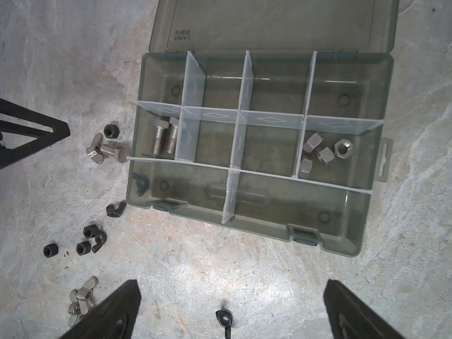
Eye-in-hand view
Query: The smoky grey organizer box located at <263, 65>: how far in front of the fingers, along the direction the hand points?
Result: Approx. 21.3 cm.
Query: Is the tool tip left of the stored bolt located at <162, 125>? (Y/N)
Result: N.
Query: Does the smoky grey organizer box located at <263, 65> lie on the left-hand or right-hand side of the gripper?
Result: Right.
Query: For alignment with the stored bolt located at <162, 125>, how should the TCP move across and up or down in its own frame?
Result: Left 9.9 cm / up 3.2 cm.
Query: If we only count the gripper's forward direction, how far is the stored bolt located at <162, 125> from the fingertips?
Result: Approx. 22.5 cm.
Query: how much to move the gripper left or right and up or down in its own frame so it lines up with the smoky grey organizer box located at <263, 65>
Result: Right 4.4 cm / up 10.3 cm.
